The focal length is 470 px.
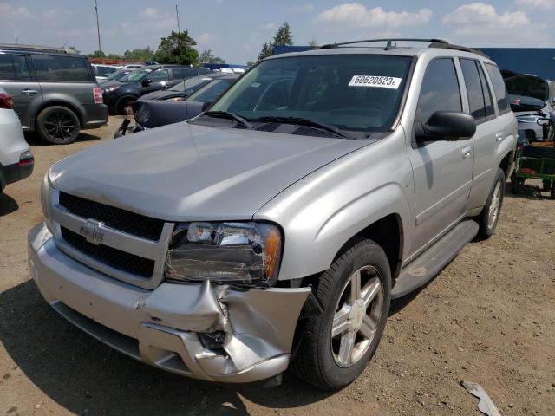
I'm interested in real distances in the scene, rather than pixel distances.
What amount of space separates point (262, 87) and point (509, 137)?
2771mm

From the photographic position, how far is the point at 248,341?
6.40 ft

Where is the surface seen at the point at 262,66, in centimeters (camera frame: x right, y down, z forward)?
(-13, -119, 391)

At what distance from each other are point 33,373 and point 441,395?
7.37ft

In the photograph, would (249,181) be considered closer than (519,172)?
Yes

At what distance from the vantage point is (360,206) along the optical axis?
2311 mm

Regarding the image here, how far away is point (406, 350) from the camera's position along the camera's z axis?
2961mm

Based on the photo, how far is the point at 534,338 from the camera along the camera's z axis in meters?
3.19

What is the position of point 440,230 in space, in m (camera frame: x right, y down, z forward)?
(1.26, 0.18, 3.59)

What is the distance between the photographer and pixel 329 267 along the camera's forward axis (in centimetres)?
211

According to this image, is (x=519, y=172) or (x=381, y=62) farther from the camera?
(x=519, y=172)

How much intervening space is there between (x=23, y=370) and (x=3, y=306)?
2.74 ft

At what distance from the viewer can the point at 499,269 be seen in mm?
4297

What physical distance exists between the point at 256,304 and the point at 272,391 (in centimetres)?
84

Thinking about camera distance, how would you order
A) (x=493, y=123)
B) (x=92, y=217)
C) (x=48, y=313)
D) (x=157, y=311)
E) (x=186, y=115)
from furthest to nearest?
(x=186, y=115) → (x=493, y=123) → (x=48, y=313) → (x=92, y=217) → (x=157, y=311)

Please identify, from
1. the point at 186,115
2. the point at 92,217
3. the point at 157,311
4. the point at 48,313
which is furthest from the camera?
the point at 186,115

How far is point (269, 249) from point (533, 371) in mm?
2001

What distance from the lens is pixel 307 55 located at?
11.9ft

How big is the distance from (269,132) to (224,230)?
3.95ft

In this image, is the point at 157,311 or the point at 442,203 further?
the point at 442,203

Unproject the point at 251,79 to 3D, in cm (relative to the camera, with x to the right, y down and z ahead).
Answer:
(-22, -106, 383)

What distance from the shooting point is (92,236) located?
2.24m

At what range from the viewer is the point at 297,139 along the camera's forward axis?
282cm
